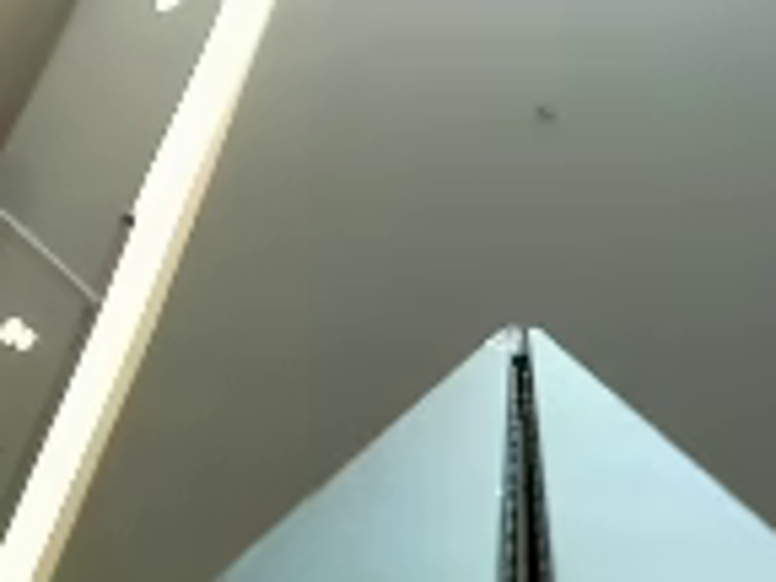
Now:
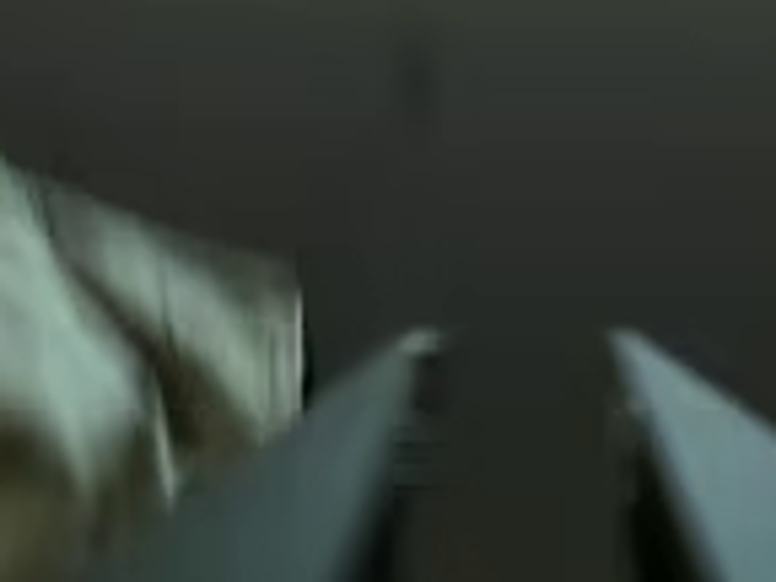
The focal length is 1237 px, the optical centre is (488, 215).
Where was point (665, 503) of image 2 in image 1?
on the gripper
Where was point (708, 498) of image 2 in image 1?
on the gripper
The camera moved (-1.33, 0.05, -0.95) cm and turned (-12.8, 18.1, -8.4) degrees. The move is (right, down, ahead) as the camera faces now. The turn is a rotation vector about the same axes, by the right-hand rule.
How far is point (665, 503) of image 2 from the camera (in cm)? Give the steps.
Match in image 1: it moves with the camera, so can't triangulate
Depth by eye ≈ 13.8 cm
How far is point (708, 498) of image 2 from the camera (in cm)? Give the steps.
Match in image 1: it moves with the camera, so can't triangulate
Depth by eye ≈ 12.0 cm
